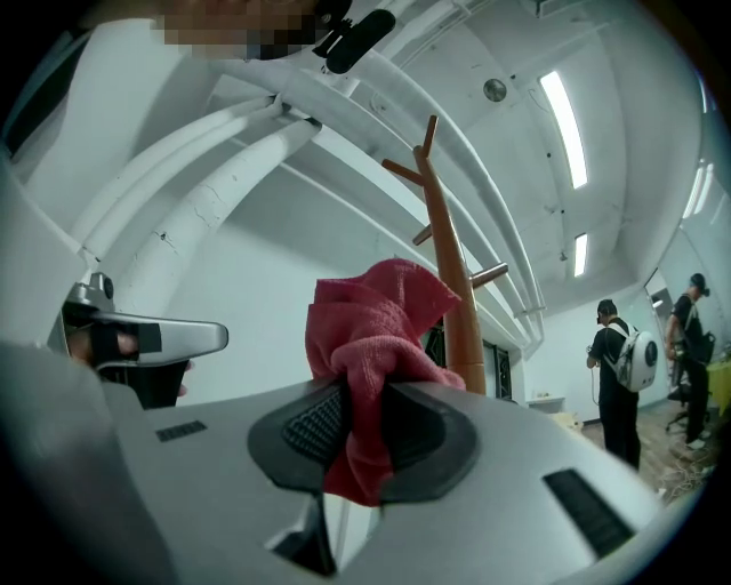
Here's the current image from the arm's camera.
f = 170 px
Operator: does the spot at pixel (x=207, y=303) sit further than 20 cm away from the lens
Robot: Yes
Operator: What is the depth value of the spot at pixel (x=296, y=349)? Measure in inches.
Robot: ~18.6 in
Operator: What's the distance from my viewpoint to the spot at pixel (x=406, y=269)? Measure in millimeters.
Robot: ~110 mm
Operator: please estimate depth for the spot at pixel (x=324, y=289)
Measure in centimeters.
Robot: ~11.7 cm
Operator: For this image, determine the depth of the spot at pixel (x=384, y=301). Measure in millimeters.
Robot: ~105 mm
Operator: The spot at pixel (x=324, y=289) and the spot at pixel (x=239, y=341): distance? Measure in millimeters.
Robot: ~443 mm
